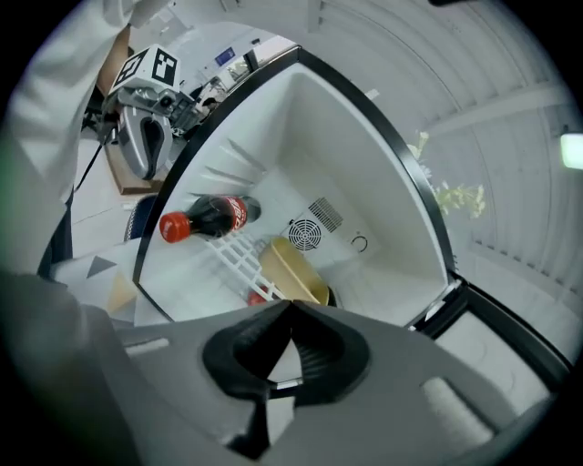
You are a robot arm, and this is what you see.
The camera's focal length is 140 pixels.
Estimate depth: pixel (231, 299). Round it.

0.34 m

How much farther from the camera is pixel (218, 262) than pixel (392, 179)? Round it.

0.25 m

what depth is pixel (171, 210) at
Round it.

0.14 m

